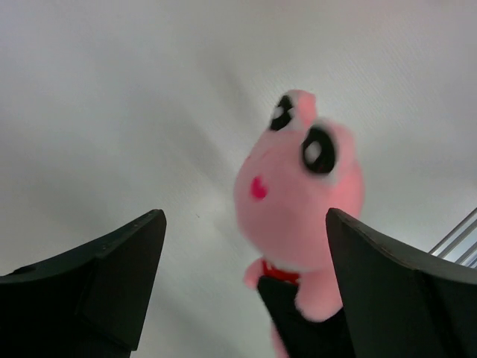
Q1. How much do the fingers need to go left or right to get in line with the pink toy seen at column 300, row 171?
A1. My estimate is 0.035 m right.

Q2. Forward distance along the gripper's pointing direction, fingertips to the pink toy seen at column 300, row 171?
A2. 0.039 m or so.

